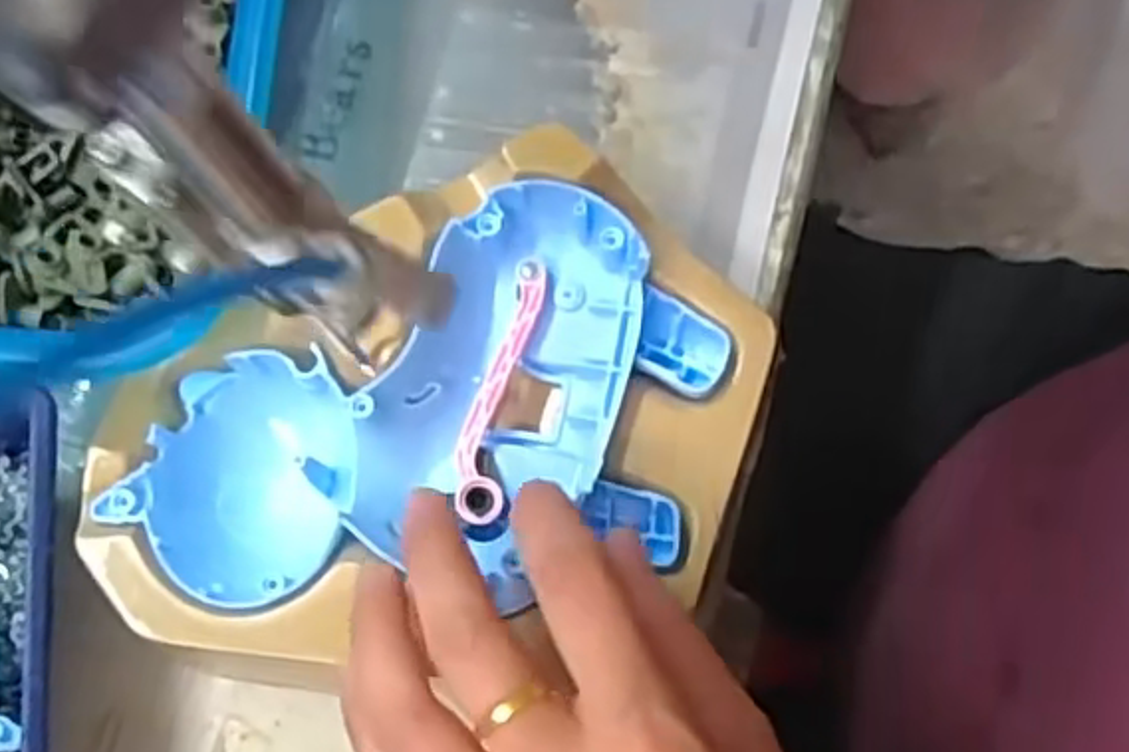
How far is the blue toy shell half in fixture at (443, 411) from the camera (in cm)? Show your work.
Opposite edges: (112, 399), (763, 399)
Actual span ≈ 18.6 cm
Apparent span = 763 - 112 = 651 px
Focal length ≈ 1150 px
Distance = focal length × actual span / apparent span = 1150 × 18.6 / 651 = 32.9 cm
